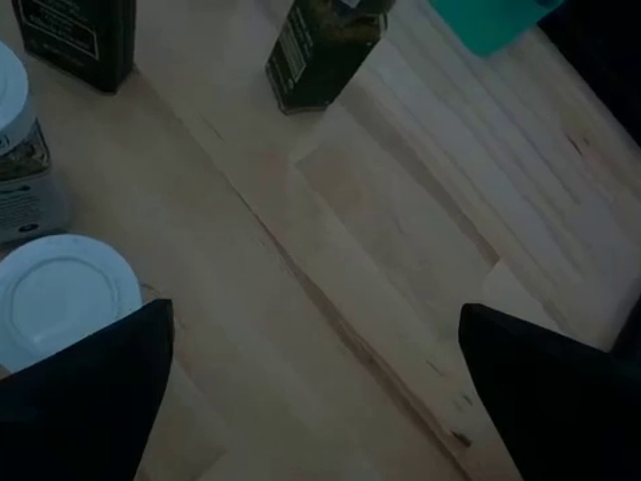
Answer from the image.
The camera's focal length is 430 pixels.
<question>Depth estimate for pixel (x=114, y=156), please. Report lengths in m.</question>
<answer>0.248 m</answer>
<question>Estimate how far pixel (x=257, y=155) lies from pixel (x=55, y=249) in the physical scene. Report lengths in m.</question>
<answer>0.176 m</answer>
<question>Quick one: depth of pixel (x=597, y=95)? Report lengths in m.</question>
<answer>0.470 m</answer>
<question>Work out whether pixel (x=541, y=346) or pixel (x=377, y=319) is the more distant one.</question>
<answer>pixel (x=377, y=319)</answer>
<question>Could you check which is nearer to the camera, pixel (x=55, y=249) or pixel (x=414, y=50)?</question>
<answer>pixel (x=55, y=249)</answer>
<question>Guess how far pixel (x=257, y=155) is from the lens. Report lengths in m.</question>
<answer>0.287 m</answer>
